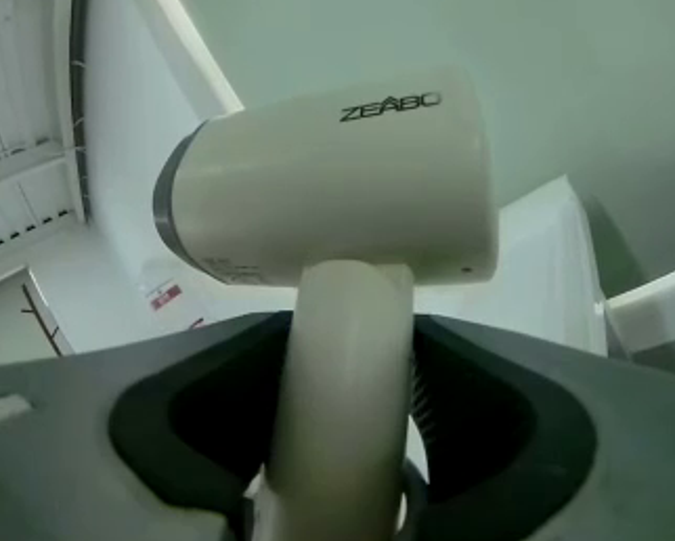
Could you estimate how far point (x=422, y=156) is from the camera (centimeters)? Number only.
7.2

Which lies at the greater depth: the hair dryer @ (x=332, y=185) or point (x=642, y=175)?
point (x=642, y=175)

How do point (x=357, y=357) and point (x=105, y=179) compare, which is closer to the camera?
point (x=357, y=357)

